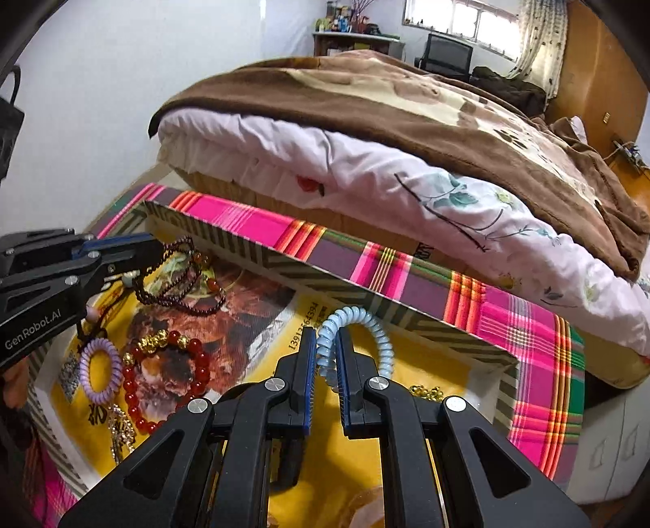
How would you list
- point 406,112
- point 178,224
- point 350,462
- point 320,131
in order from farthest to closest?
point 406,112, point 320,131, point 178,224, point 350,462

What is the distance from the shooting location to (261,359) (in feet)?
0.471

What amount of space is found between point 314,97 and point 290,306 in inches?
22.96

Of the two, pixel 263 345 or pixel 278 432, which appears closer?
pixel 278 432

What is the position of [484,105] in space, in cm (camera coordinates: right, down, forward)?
(80.8, -83.9, 84.8)

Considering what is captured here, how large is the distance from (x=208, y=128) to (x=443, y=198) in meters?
0.506

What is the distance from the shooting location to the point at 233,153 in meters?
0.483

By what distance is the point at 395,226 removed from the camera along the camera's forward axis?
0.417 metres

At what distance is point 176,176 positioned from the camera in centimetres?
113.7

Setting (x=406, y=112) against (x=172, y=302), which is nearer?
(x=172, y=302)

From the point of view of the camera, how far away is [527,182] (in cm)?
41.2

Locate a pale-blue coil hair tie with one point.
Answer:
(358, 325)

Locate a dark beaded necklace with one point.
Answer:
(183, 285)

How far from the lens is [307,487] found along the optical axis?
10.0 cm

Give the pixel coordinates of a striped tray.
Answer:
(326,265)

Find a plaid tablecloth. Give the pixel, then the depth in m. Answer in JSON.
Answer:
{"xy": [529, 325], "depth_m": 0.160}

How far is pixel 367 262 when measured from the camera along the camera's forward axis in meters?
0.193

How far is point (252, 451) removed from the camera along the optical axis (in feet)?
0.151

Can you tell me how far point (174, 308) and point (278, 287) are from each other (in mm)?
81

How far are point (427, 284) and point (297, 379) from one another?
0.140 metres

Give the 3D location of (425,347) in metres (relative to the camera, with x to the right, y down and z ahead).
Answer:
(0.065, 0.048, 0.145)
